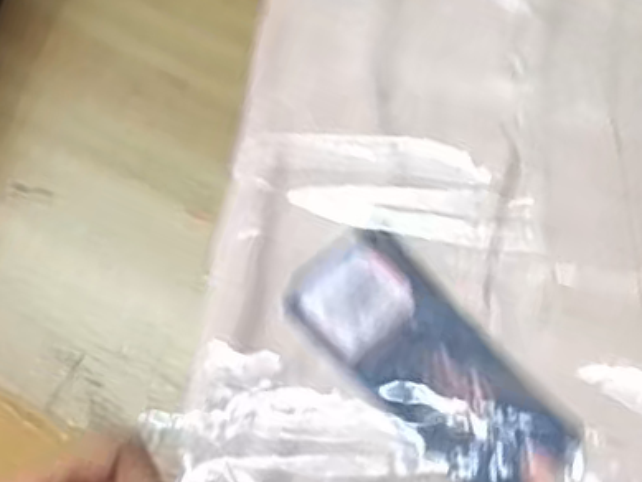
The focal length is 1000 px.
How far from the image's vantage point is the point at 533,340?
0.367 metres

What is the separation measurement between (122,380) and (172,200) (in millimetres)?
81

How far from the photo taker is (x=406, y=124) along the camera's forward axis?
41.8cm

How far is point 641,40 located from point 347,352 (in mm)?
184

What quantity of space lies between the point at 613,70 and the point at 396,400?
0.581 feet

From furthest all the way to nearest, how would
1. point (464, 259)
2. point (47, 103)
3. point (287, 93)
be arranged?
1. point (47, 103)
2. point (287, 93)
3. point (464, 259)

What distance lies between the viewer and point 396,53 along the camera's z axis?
0.433 meters

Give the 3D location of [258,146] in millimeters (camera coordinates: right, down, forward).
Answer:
(-24, -38, 417)

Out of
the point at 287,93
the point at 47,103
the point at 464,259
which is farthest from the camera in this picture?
the point at 47,103

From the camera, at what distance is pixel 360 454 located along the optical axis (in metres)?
0.335

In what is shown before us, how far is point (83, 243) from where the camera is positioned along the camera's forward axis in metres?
0.451

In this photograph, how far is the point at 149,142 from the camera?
0.463 metres

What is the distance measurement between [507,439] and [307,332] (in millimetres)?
92

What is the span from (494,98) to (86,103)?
0.184 m

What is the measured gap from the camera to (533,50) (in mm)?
424

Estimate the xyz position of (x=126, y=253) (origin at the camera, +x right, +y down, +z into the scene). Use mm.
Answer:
(-82, 6, 449)

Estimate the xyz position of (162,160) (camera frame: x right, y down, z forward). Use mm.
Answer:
(-68, -34, 460)

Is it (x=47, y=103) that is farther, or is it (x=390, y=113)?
(x=47, y=103)

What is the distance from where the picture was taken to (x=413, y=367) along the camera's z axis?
0.373 metres

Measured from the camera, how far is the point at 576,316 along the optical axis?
367mm

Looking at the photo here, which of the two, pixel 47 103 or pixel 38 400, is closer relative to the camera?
pixel 38 400

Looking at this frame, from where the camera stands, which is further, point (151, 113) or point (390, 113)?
point (151, 113)

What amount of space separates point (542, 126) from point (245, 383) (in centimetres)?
16.2
